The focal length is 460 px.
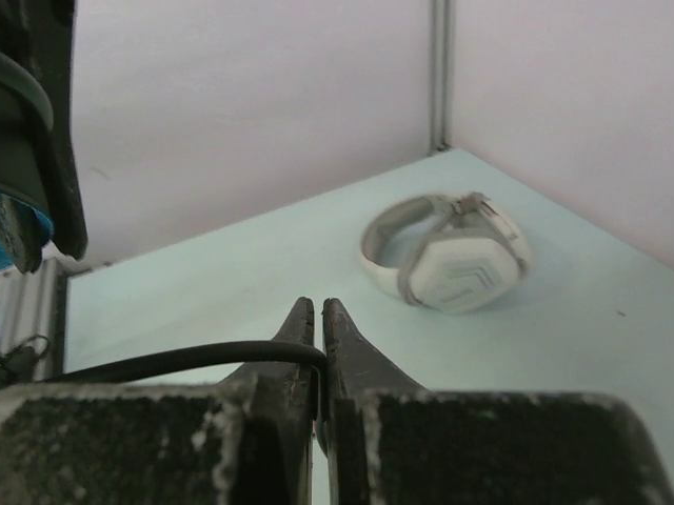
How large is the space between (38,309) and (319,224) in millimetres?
423

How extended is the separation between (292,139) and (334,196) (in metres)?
0.128

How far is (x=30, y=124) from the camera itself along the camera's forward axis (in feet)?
0.406

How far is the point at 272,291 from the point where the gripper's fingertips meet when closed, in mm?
459

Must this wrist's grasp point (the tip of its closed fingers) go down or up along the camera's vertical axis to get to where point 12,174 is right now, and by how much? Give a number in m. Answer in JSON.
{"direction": "up", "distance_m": 0.039}

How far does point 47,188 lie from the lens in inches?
5.51

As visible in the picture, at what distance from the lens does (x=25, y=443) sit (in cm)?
3.1

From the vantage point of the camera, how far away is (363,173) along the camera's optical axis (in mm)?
893

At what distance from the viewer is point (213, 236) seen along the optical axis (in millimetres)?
720

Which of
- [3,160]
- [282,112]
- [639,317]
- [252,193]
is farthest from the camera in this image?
[252,193]

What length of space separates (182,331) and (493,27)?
24.78 inches

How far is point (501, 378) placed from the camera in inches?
18.09

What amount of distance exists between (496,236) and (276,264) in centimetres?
30.0

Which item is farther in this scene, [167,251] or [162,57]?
[167,251]

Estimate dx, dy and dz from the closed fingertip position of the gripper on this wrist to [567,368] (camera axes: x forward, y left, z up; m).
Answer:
(0.311, -0.237, -0.099)

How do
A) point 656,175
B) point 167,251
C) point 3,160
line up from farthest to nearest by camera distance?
point 167,251, point 656,175, point 3,160

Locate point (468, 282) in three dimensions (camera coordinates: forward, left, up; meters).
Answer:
(0.483, -0.138, -0.032)

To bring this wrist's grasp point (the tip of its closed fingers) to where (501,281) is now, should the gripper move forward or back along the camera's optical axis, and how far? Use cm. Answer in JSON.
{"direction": "forward", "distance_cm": 33.3}

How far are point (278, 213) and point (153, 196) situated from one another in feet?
0.690

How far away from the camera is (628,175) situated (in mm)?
569

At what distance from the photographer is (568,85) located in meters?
0.607

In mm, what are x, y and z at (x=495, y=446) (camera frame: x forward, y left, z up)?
(32, -11, -14)

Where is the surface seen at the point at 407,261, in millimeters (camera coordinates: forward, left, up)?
(511, -77, -10)

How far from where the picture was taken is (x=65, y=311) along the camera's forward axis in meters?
0.618

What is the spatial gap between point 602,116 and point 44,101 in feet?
2.046

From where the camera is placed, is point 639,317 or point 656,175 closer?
point 639,317
